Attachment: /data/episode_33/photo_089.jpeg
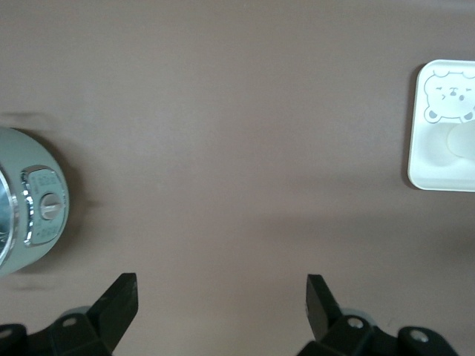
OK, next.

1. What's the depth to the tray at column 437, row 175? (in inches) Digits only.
19.9
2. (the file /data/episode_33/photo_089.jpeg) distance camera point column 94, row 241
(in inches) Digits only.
20.6
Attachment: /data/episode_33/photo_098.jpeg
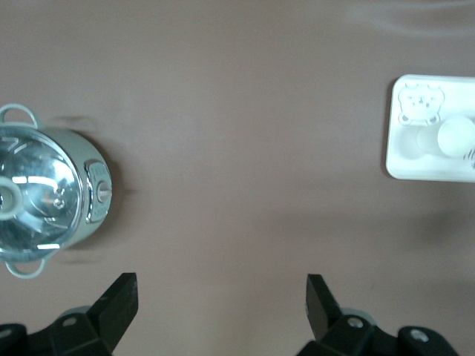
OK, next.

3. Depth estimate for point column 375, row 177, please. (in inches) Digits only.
25.1
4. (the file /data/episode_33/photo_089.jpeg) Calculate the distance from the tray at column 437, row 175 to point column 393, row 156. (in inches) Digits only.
3.3
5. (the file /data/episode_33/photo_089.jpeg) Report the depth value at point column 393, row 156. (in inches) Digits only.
20.0
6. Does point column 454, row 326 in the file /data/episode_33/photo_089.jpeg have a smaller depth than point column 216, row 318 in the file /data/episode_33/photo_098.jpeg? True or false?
True
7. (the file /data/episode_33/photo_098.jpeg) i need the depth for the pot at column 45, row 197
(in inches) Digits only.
22.3
